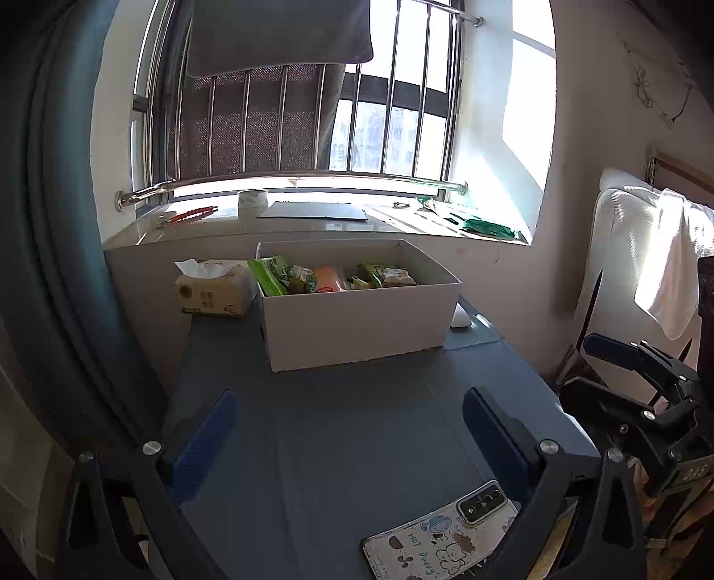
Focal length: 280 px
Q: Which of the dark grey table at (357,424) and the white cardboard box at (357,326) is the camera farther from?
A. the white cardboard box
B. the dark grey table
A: A.
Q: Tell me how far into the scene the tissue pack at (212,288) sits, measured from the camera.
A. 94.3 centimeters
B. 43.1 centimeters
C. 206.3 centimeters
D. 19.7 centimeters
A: B.
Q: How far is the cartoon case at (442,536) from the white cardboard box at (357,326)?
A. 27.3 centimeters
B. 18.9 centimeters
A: A.
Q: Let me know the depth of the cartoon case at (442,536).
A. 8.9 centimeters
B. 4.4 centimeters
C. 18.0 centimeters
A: C.
